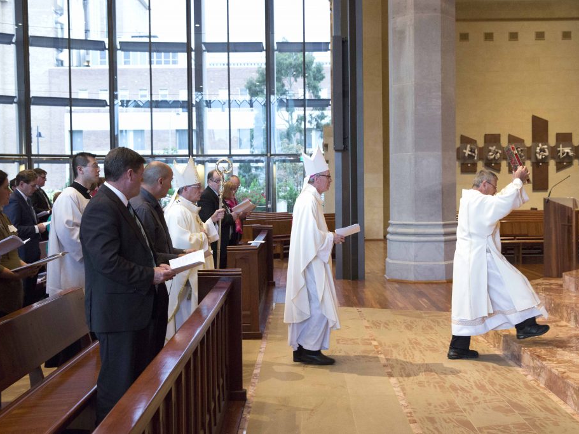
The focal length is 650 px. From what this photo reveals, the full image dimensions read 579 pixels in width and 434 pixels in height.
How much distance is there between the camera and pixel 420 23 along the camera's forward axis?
992 cm

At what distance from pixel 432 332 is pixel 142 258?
4145mm

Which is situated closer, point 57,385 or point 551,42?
point 57,385

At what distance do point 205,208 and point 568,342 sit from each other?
13.8 feet

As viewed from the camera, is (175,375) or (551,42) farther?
(551,42)

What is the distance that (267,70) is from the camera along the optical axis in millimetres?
19086

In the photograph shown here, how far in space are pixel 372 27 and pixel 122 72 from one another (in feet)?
23.9

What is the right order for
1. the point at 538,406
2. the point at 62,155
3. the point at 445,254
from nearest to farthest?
the point at 538,406, the point at 445,254, the point at 62,155

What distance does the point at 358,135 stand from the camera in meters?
10.4

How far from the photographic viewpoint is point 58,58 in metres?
18.2

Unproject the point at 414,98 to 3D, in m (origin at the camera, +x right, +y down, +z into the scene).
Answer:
(1.92, -1.82, 9.86)

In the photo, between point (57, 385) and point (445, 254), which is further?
point (445, 254)

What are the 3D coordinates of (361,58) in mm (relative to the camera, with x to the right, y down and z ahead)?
(1154, -2543, 10364)

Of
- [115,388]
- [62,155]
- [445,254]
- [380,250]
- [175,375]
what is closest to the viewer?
[175,375]

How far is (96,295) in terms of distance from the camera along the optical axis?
304cm

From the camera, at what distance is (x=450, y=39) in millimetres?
10006

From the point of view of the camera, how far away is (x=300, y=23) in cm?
1915

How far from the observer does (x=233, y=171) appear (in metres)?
18.7

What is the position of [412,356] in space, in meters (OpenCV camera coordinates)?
(1.08, 1.22, 5.62)

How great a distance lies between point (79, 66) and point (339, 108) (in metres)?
10.9

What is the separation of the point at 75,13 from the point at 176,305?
15560 millimetres

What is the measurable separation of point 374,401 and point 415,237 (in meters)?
5.55

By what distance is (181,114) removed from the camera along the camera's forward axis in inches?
743
